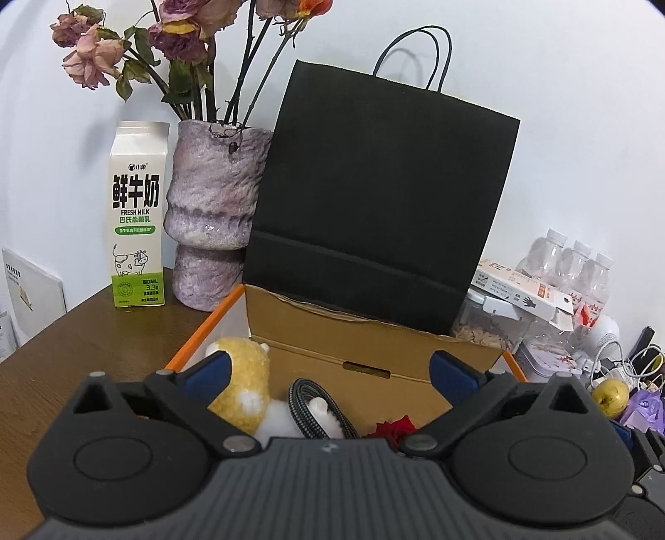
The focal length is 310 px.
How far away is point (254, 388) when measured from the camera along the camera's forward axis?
0.21m

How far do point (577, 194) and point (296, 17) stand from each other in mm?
465

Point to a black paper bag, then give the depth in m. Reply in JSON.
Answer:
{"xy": [374, 208], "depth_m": 0.315}

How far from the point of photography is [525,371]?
1.158ft

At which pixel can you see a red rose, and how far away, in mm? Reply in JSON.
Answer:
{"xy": [395, 428], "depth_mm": 236}

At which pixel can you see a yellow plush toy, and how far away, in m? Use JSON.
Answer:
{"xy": [245, 374], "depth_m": 0.220}

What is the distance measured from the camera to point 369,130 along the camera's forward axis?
0.29 meters

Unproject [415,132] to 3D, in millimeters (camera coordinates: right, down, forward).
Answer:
(85, -145, 281)

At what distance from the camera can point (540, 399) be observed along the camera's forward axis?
2.80 inches

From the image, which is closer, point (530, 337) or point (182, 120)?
point (182, 120)

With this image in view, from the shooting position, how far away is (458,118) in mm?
266

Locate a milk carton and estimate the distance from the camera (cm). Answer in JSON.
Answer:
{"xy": [137, 216], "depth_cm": 30.6}

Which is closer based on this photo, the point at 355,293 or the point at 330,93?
the point at 330,93

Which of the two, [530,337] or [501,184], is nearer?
[501,184]

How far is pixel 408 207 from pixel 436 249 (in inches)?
2.07

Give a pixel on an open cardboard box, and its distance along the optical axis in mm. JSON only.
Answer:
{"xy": [374, 345], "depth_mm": 345}

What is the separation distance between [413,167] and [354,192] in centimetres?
6.7

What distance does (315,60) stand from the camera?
14.01 inches

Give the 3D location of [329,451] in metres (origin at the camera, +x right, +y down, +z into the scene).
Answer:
(0.000, 0.036, 0.057)

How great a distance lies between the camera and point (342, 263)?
33.8 cm

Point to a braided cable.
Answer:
(307,396)

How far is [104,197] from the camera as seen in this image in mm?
469

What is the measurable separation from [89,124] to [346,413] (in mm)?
673
